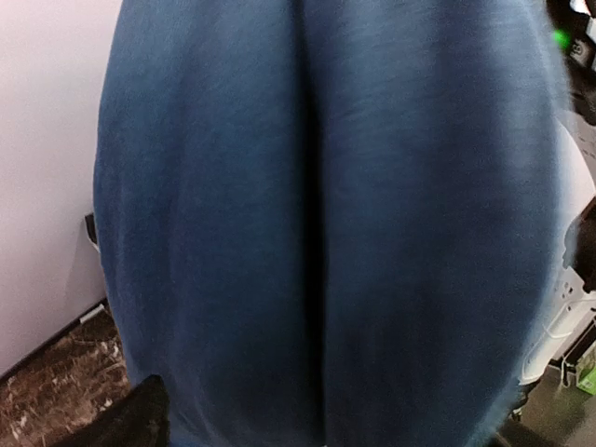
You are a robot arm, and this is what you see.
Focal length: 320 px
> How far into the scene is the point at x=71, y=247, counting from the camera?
Around 48.0 cm.
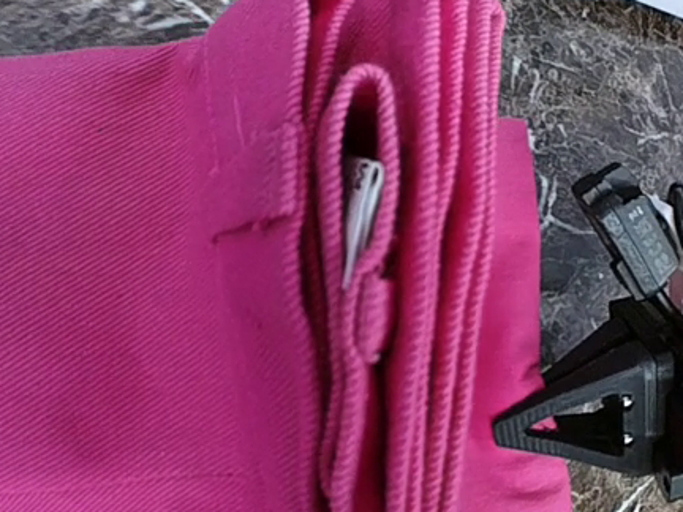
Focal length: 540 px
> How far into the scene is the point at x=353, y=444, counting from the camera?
Around 7.6 cm.
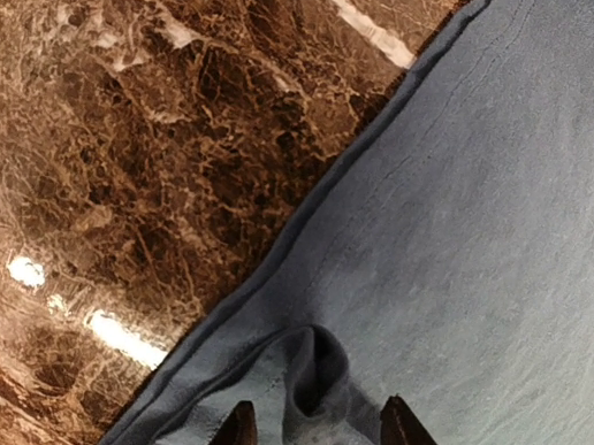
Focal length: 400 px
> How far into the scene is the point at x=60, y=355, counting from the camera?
Around 10.7 cm.
